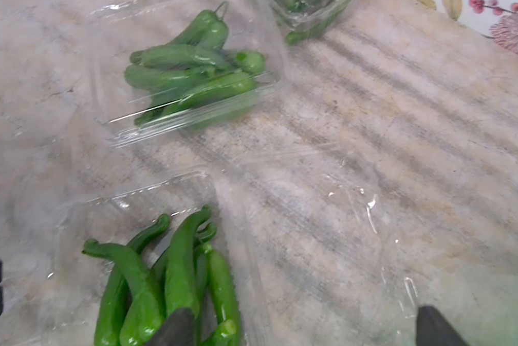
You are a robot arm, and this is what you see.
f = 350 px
If the peppers located at [164, 299] were pushed directly away from the flipped-out lid located at [329, 224], would it move to the left or right in the image? Answer in JSON.
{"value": "left"}
Between saying the peppers located at [164, 299] is on the photo's right and saying it is on the photo's left, which is accurate, the second or the first? Answer in JSON.
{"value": "the second"}
